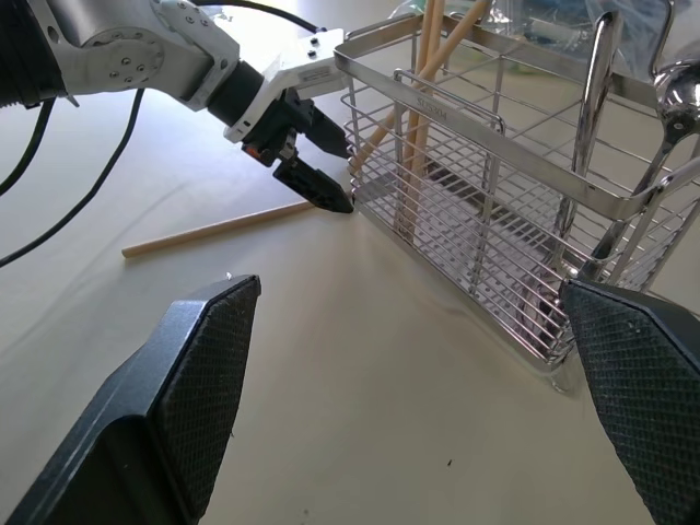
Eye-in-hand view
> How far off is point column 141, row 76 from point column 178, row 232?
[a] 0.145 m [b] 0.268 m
[a]
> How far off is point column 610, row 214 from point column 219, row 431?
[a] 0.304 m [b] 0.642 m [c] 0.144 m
[c]
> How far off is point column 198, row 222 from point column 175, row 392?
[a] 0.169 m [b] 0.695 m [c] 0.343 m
[c]
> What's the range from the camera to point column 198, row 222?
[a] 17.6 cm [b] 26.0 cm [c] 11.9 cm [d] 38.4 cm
[d]
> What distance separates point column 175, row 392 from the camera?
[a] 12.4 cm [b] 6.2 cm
[b]
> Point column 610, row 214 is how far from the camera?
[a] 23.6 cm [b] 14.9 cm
[b]
